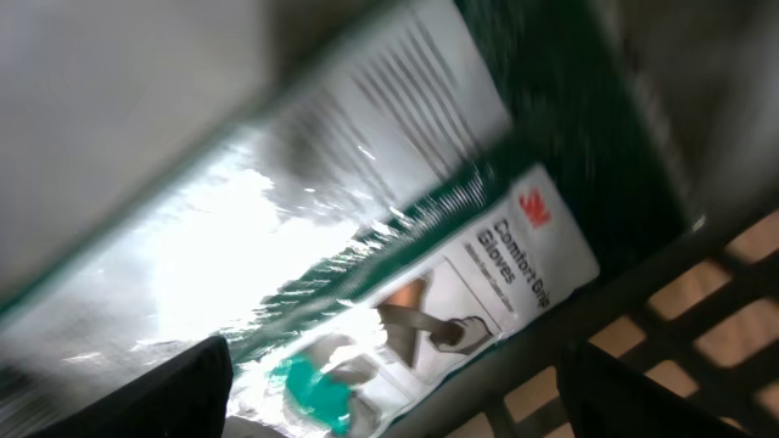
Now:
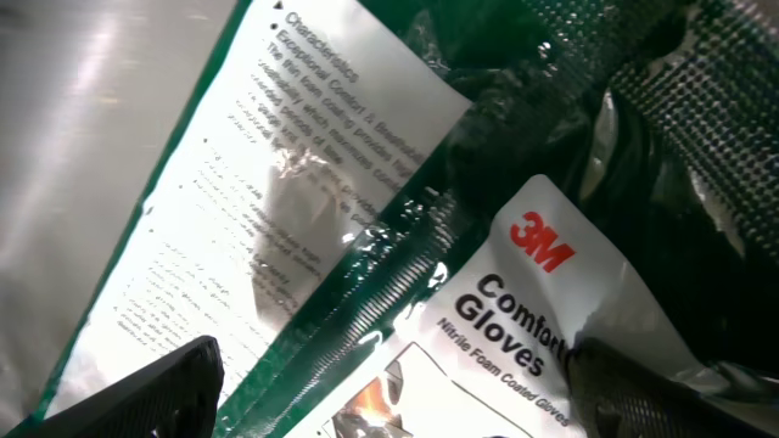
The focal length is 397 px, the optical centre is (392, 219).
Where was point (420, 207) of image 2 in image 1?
moved
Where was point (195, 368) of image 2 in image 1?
on the gripper
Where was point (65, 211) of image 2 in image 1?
out of view
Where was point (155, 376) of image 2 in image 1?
on the gripper
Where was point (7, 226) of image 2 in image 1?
out of view
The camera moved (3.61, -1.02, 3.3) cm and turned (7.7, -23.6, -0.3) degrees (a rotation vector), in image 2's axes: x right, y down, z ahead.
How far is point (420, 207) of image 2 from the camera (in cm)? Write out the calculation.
Match in image 1: it moved, so can't triangulate
Depth by eye ≈ 9.2 cm
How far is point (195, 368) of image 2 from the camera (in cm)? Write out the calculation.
Match in image 1: it moves with the camera, so can't triangulate
Depth by eye ≈ 8.5 cm
